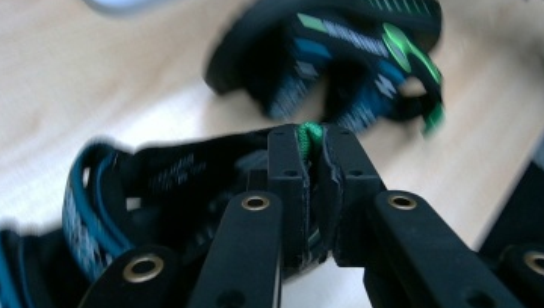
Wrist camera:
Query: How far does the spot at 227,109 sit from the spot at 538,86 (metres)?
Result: Roughly 0.331m.
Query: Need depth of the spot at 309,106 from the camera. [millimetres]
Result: Roughly 253mm.
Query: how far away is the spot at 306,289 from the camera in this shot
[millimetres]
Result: Roughly 189mm.
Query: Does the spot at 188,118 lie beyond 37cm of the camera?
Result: Nope.
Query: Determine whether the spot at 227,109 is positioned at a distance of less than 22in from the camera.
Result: Yep.
